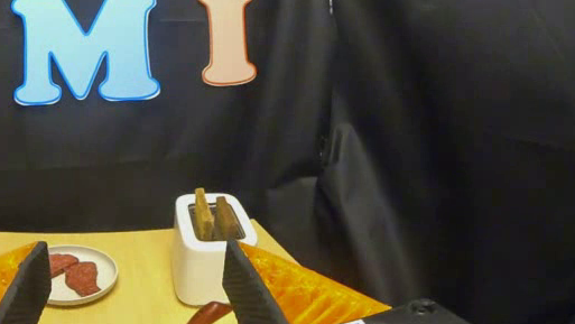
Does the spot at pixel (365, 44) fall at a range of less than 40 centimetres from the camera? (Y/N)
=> N
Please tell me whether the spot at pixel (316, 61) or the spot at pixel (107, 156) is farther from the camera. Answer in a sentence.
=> Depth comparison of the spot at pixel (316, 61) and the spot at pixel (107, 156): the farther is the spot at pixel (316, 61).
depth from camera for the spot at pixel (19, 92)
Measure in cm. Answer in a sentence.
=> From where the picture was taken, the spot at pixel (19, 92) is about 61.3 centimetres away.
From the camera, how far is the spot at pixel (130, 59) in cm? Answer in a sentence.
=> From the viewpoint of this photo, the spot at pixel (130, 59) is 75.4 centimetres away.
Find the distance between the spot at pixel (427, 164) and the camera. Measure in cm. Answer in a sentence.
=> The spot at pixel (427, 164) appears at a camera distance of 89.0 centimetres.
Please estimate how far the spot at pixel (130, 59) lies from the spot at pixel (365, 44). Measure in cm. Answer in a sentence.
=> The vector from the spot at pixel (130, 59) to the spot at pixel (365, 44) has a length of 65.6 centimetres.
